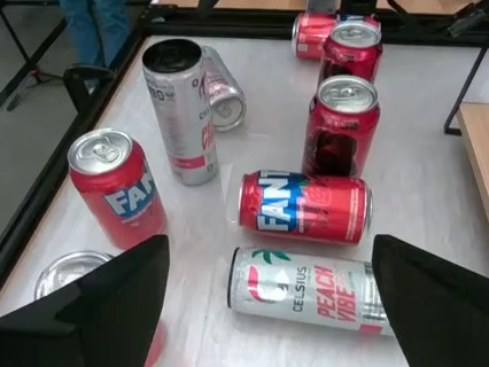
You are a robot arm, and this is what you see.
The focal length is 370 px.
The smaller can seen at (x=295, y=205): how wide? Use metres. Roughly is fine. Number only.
0.06
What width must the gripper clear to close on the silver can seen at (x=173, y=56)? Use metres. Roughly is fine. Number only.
0.05
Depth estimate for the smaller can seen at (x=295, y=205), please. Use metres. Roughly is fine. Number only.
0.34
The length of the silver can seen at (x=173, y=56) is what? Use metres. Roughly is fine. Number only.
0.16
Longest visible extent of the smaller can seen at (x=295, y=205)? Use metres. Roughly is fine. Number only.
0.12
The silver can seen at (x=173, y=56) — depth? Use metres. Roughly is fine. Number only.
0.33
